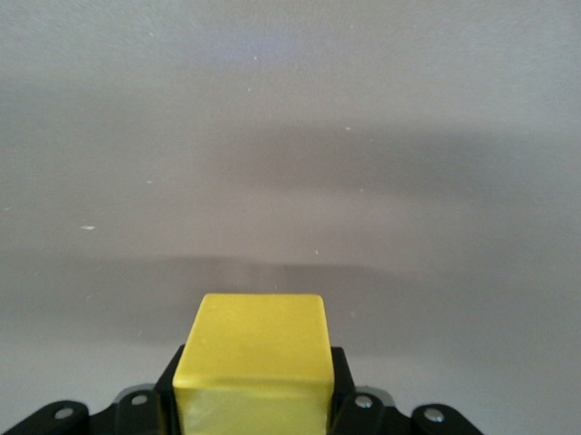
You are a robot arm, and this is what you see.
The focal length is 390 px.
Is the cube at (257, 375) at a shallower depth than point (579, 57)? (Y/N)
Y.
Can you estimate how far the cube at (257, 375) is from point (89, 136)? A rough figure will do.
14 centimetres.
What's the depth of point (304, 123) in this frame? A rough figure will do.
19 centimetres.
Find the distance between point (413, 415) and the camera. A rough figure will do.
11 centimetres.
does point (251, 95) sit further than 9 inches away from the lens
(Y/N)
N.
